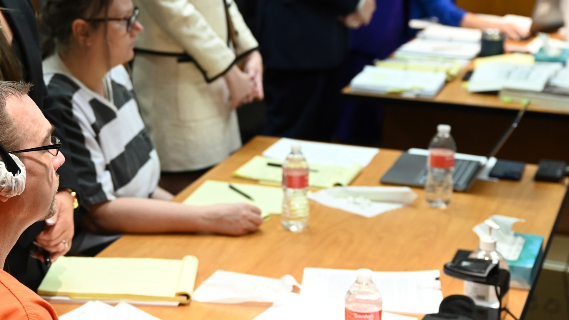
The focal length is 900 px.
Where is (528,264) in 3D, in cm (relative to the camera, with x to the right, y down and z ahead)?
(48, 21, 186)

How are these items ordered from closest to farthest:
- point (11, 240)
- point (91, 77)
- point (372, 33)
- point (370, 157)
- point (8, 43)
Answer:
point (11, 240)
point (8, 43)
point (91, 77)
point (370, 157)
point (372, 33)

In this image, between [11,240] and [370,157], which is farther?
[370,157]

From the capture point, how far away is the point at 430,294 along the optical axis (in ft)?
5.75

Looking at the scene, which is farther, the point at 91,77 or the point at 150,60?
the point at 150,60

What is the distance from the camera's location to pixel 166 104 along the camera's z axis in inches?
106

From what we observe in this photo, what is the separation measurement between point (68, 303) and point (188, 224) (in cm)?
40

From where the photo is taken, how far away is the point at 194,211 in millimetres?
2012

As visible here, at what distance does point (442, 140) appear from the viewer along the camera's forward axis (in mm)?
2273

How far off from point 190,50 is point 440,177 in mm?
827

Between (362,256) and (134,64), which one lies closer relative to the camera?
(362,256)

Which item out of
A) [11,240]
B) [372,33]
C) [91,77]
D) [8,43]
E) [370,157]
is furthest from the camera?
[372,33]

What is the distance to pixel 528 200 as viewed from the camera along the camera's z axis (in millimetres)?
2317

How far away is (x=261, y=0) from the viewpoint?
3.42 m

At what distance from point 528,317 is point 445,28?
1703mm

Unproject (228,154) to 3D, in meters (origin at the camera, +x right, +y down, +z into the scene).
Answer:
(-0.18, -0.02, 2.83)

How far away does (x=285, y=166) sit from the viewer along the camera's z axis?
6.93ft

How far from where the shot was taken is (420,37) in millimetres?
4096

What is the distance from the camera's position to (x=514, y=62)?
3.66 metres

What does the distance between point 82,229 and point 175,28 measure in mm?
781

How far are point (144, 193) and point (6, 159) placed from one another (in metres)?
1.19

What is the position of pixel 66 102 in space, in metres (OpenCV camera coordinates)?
(-0.48, -0.13, 1.97)

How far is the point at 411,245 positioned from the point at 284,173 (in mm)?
330
